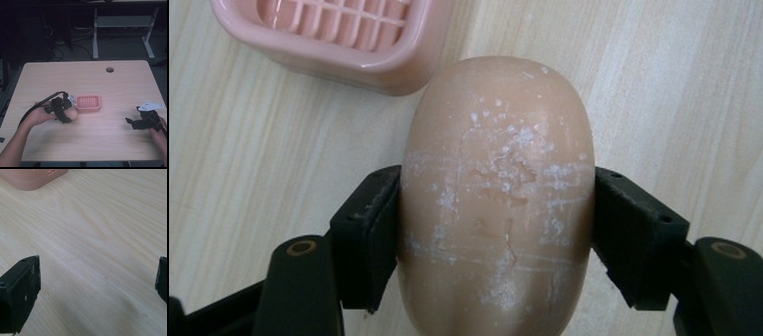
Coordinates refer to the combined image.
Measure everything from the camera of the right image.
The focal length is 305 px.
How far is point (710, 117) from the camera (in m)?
0.141
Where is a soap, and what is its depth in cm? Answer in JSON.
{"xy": [499, 189], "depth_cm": 7.2}
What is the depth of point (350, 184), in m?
0.146
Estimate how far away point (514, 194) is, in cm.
7.2
